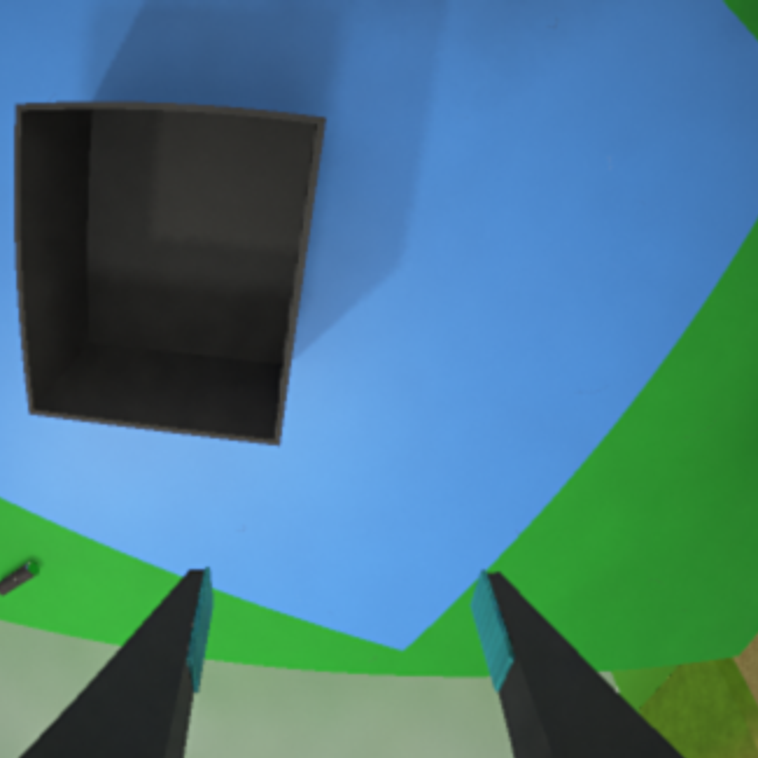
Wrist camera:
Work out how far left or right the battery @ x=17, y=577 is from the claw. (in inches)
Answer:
left: 7.8
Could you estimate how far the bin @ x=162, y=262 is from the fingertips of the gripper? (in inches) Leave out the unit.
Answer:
7.0
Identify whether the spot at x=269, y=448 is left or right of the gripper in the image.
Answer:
left
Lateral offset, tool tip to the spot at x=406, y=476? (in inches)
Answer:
right: 1.8
